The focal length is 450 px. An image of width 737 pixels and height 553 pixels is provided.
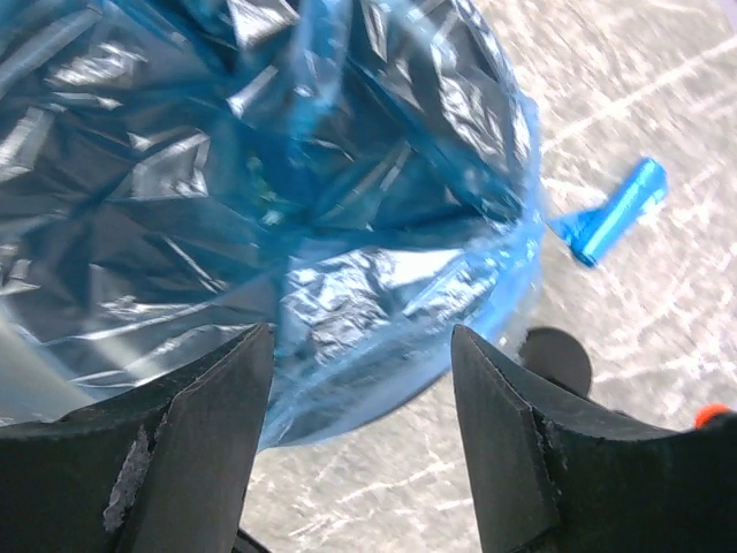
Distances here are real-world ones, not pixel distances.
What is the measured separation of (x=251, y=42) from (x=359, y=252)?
8.4 centimetres

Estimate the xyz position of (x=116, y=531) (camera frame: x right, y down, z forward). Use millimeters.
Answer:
(-38, 38, 65)

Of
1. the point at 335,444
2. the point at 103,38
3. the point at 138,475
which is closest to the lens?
the point at 138,475

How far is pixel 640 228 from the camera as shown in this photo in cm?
47.4

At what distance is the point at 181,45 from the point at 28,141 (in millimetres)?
57

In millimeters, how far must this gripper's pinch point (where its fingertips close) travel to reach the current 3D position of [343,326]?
18

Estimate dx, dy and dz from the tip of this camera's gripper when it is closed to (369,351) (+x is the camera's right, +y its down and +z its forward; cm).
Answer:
(0.2, 1.0, 1.6)

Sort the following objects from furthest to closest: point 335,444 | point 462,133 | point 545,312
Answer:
1. point 545,312
2. point 335,444
3. point 462,133

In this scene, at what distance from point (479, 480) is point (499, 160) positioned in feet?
0.372

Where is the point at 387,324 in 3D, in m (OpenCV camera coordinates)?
(0.004, 0.018, 0.166)

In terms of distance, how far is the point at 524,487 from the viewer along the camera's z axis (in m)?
0.073

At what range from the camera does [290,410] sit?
161mm

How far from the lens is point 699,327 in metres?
0.506

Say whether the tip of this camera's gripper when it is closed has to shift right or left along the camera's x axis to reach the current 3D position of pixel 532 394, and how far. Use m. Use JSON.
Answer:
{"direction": "right", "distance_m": 0.035}

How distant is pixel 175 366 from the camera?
157 mm

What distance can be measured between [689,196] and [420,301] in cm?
45.7

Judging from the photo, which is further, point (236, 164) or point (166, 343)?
point (236, 164)

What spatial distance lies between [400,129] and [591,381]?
1.307ft

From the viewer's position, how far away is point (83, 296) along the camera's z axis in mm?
152

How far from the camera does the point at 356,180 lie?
0.674ft

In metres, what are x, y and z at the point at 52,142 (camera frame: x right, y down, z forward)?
(-0.104, -0.042, 0.143)

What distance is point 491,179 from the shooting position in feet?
0.566

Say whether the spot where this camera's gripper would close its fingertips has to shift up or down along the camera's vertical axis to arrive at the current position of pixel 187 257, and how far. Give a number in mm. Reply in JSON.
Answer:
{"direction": "up", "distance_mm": 25}

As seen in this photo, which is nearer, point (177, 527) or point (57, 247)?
point (177, 527)

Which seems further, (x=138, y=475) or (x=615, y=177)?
(x=615, y=177)

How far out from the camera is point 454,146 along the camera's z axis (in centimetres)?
17.3

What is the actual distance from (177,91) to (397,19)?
0.270 ft
